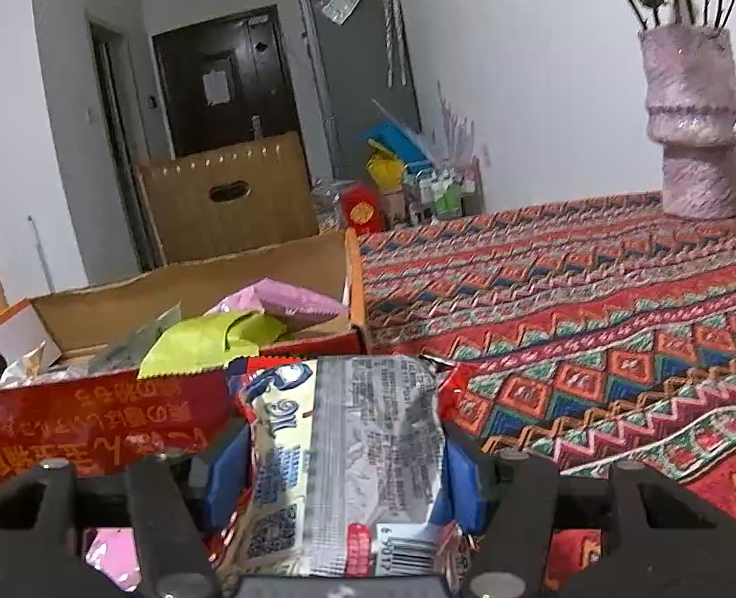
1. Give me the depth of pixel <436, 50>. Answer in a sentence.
In this image, the depth of pixel <436, 50> is roughly 2.25 metres.
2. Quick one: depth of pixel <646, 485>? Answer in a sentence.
The depth at pixel <646, 485> is 0.08 metres.
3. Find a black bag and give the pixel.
I don't see a black bag.
